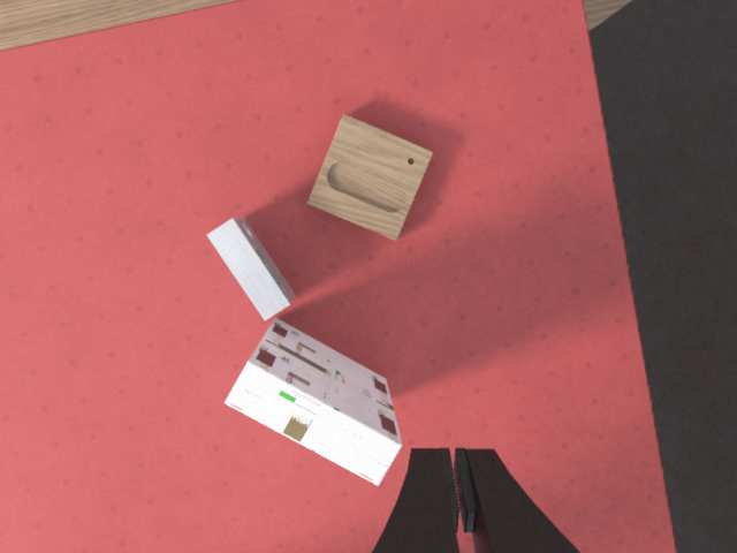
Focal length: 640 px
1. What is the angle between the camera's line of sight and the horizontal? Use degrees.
84
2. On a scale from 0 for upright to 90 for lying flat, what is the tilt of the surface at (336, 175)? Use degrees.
90
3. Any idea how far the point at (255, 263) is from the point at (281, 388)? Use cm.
12
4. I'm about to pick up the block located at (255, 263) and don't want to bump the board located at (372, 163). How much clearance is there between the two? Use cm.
5
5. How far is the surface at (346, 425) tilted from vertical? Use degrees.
90
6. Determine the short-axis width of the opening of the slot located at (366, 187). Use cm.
2
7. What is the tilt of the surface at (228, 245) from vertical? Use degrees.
90
